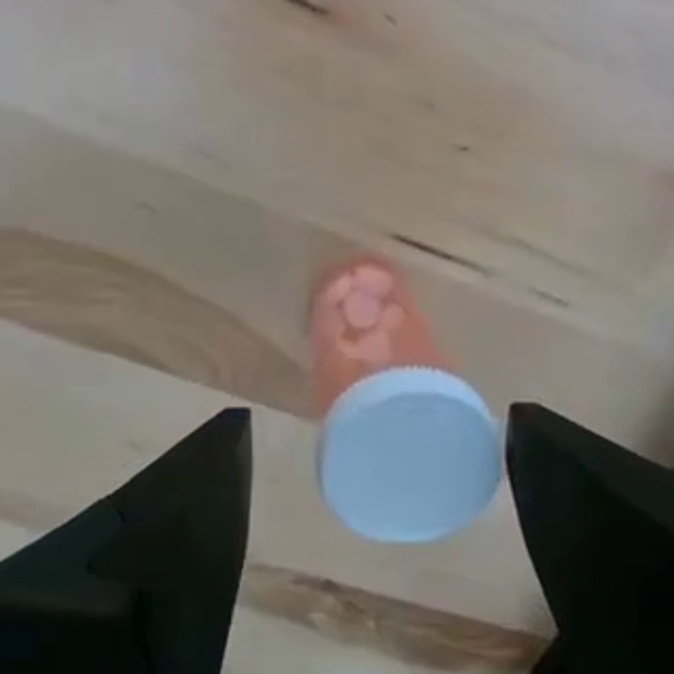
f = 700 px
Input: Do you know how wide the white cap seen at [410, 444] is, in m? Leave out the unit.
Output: 0.025
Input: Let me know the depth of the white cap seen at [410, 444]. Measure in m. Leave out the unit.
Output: 0.094
